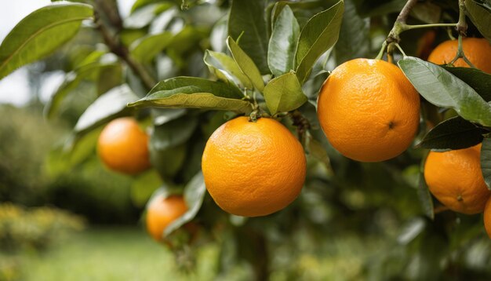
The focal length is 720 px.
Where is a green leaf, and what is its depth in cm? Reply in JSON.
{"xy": [194, 96], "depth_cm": 49.9}
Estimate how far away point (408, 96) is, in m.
0.500
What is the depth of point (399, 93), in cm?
49.4
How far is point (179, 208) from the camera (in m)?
0.749
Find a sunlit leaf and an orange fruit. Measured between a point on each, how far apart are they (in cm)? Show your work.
Sunlit leaf: at (283, 43), depth ≈ 55.3 cm
Orange fruit: at (253, 166), depth ≈ 50.1 cm
Gap across the image ≈ 9.6 cm
Depth gap = 55.3 - 50.1 = 5.2 cm
Total distance = √(gap across the image² + depth gap²) = √(9.6² + 5.2²) = 10.9 cm
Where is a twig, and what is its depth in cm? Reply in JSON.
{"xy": [122, 49], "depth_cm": 72.5}
